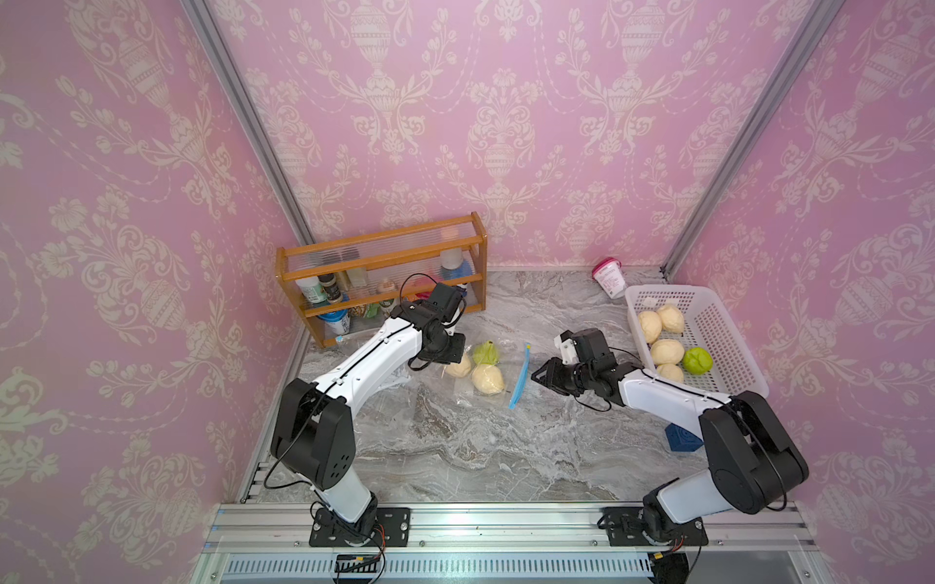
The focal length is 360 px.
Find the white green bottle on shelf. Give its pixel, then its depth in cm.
(311, 288), 90.4 cm
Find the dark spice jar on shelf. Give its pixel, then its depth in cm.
(328, 280), 88.7 cm
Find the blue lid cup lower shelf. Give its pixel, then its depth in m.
(338, 321), 0.977 m
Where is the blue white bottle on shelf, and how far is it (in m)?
(454, 266), 1.020 m
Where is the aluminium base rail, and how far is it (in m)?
(782, 550), 0.729 m
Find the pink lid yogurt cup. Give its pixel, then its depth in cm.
(607, 271), 113.5 cm
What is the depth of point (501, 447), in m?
0.86
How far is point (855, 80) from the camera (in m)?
0.65
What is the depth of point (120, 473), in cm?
57.1
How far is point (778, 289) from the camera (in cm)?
82.4
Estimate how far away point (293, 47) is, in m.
0.76
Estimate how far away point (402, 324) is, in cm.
58.9
